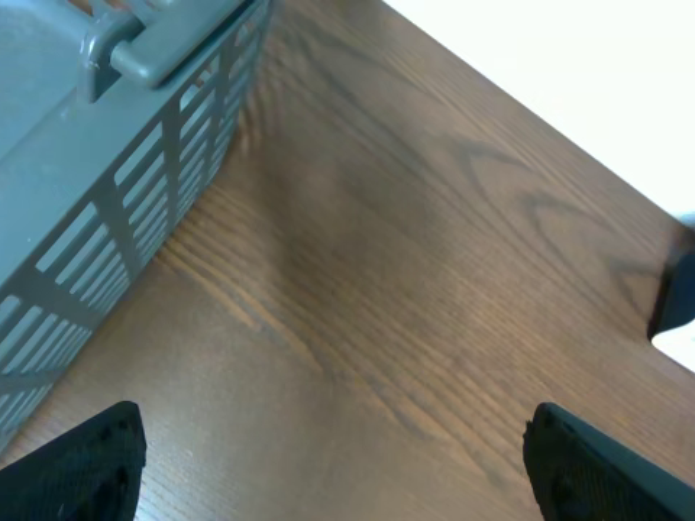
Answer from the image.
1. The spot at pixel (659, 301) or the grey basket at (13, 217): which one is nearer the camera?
The grey basket at (13, 217)
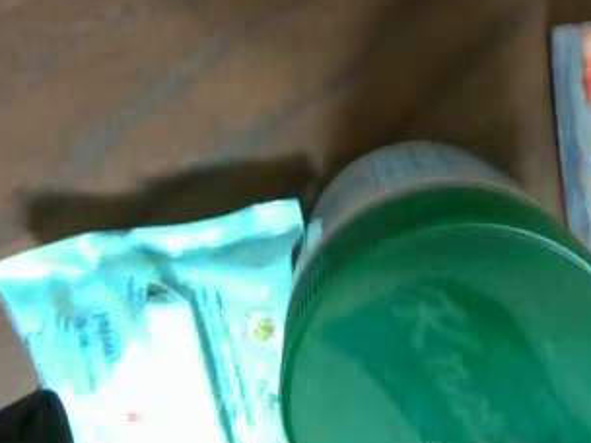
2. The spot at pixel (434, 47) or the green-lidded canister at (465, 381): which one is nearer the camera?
The green-lidded canister at (465, 381)
